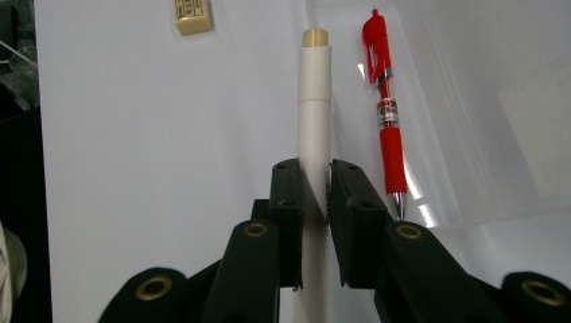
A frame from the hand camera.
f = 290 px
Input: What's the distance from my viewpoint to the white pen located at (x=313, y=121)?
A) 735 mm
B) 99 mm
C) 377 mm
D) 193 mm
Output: B) 99 mm
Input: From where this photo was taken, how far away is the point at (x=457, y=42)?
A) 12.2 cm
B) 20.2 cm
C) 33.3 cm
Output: B) 20.2 cm
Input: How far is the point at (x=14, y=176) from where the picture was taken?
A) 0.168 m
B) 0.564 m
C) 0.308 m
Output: C) 0.308 m
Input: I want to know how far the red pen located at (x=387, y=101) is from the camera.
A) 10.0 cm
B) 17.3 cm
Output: B) 17.3 cm
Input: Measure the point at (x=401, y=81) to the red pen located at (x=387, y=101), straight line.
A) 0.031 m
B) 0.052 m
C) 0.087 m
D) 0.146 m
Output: A) 0.031 m
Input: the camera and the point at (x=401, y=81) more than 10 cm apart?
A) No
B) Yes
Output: B) Yes
